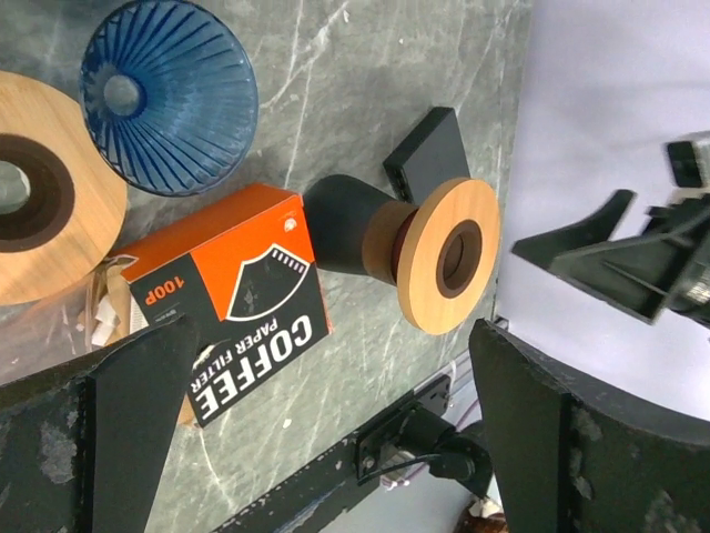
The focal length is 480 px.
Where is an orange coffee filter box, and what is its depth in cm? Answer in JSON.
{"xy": [222, 269], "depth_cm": 31.4}
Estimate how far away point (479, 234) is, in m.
0.372
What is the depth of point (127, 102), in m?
0.296
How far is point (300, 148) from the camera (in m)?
0.406
